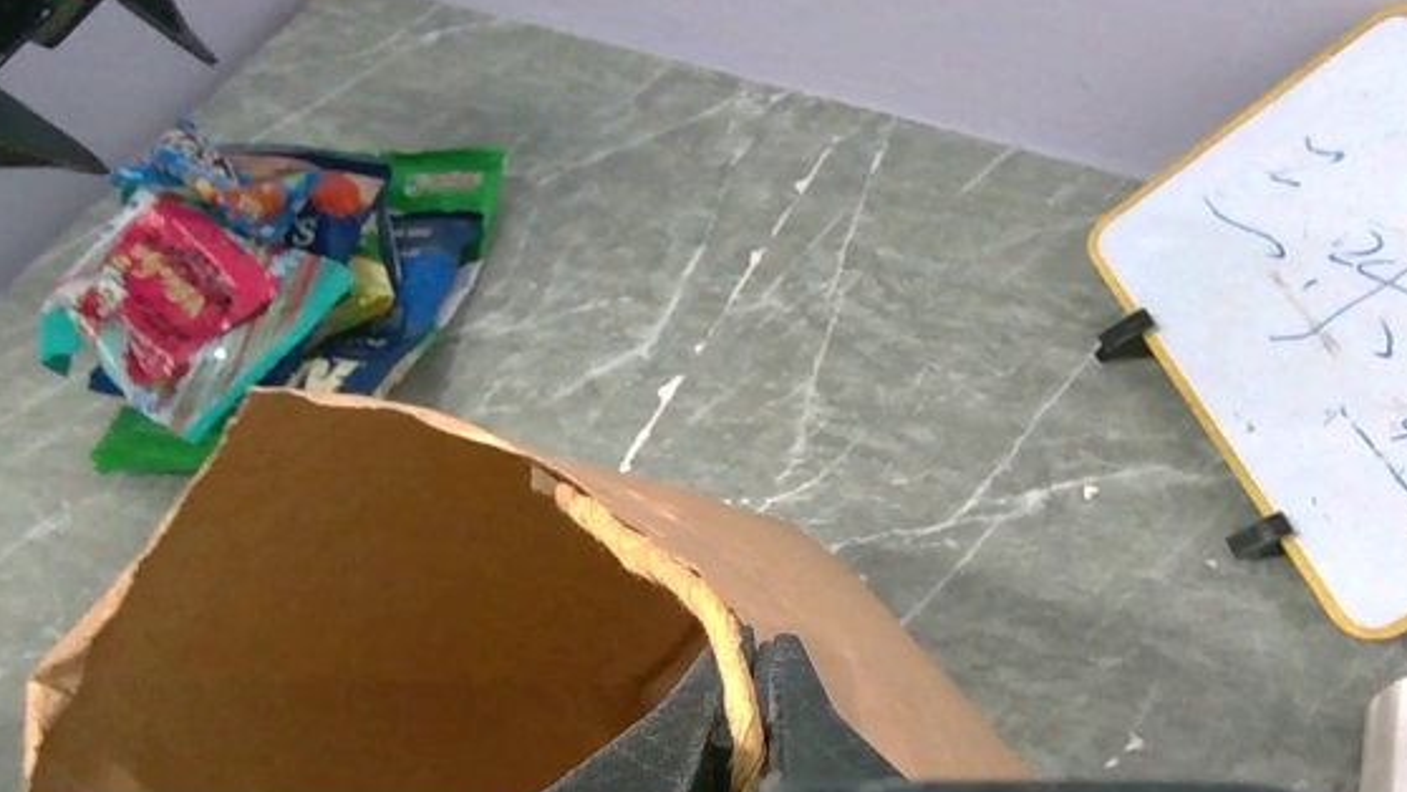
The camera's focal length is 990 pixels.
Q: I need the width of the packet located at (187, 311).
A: 0.122 m
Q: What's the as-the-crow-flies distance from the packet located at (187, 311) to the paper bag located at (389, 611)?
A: 0.337 m
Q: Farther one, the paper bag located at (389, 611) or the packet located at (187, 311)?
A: the packet
